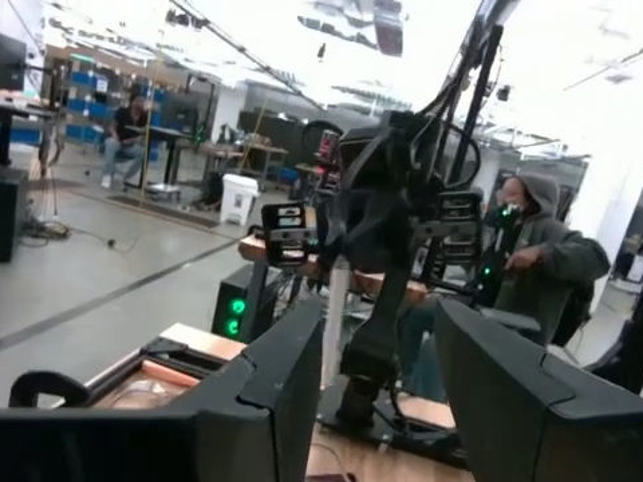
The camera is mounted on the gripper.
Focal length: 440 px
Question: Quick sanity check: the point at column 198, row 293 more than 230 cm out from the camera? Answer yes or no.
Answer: yes

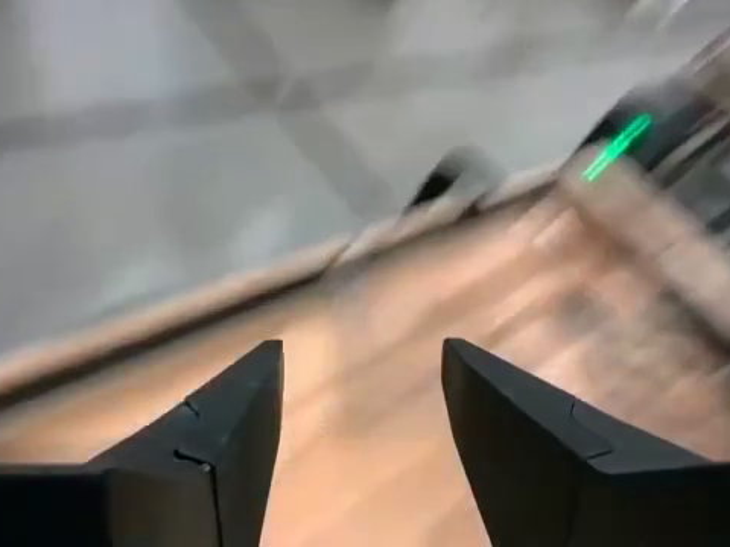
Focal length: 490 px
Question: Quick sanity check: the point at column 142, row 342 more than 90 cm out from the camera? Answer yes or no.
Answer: no

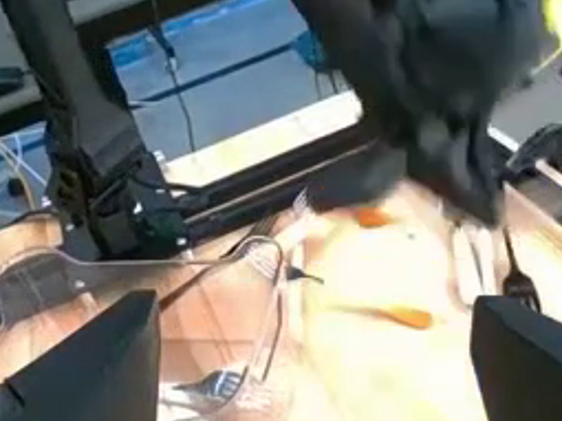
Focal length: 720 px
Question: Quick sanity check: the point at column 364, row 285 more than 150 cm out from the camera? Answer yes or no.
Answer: no

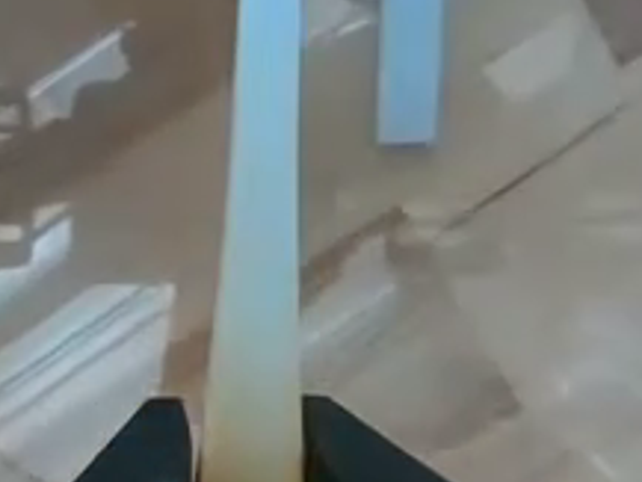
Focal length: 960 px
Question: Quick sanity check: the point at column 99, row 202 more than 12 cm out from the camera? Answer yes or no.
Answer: yes

